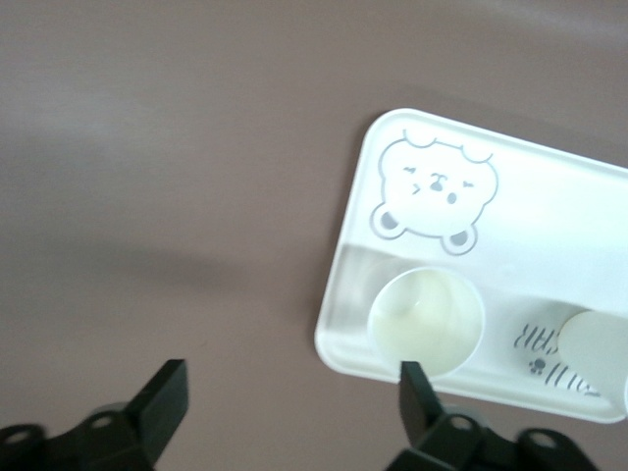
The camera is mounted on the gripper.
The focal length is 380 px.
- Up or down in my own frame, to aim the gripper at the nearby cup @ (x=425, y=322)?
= down
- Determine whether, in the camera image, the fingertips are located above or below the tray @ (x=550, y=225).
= Below
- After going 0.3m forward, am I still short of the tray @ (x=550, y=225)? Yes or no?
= No
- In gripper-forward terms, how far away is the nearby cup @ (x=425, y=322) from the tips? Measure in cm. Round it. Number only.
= 16
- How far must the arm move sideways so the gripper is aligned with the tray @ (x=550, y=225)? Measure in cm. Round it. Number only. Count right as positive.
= +21
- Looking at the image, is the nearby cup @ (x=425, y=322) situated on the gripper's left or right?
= right
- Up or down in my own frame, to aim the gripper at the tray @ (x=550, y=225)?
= up
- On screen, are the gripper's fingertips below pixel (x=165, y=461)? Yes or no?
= No
